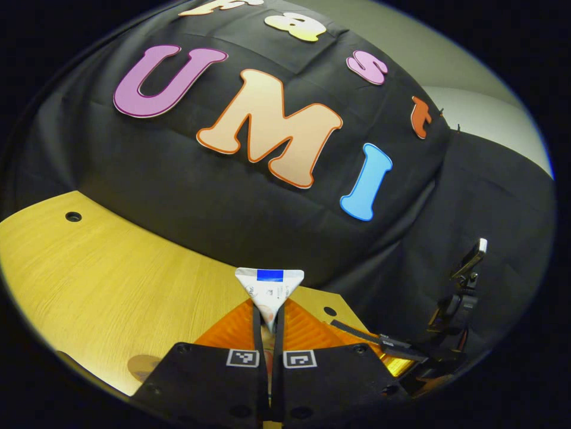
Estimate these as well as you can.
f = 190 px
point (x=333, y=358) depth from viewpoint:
0.056 m
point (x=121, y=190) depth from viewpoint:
0.396 m
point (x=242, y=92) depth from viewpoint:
0.401 m
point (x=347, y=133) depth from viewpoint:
0.525 m
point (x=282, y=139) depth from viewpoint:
0.481 m
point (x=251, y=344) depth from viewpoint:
0.073 m
